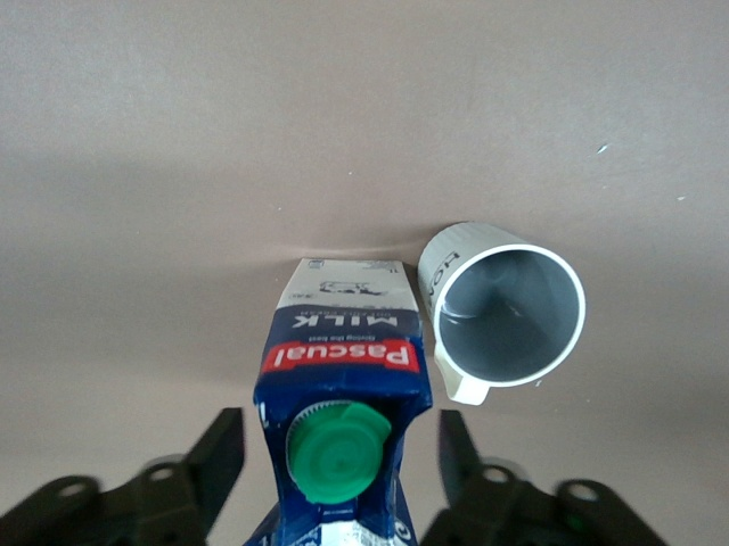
- Find the difference in distance from the camera, point x=401, y=113 versus point x=355, y=530.
- 13.1 cm
- So how far is the milk at x=342, y=364 from point x=35, y=421?
- 33.6 cm
- How far away from the viewer does the milk at x=342, y=364 sit?
- 16.0 cm
- What's nearer the camera in this picture, point x=687, y=84 or point x=35, y=421?
- point x=687, y=84
